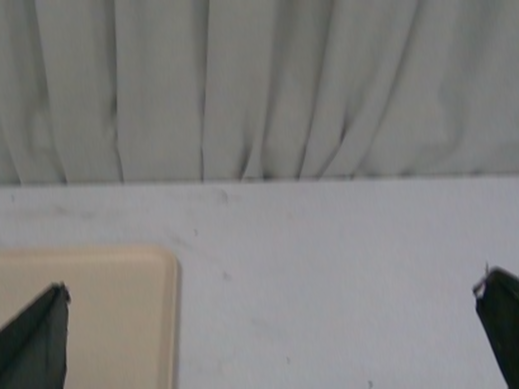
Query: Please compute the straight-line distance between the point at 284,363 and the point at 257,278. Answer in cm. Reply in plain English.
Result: Taking depth into account, the point at 284,363 and the point at 257,278 are 10.1 centimeters apart.
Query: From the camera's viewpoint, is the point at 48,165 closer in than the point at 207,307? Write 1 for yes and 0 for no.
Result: 0
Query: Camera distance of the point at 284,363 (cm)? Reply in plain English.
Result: The depth at the point at 284,363 is 40.9 centimeters.
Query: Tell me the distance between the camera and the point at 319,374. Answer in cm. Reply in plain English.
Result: The camera sees the point at 319,374 at a depth of 40.3 centimeters.
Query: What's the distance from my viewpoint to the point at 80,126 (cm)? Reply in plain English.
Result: Relative to the camera, the point at 80,126 sits at a depth of 54.8 centimeters.
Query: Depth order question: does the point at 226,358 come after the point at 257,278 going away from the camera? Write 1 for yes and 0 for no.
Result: 0
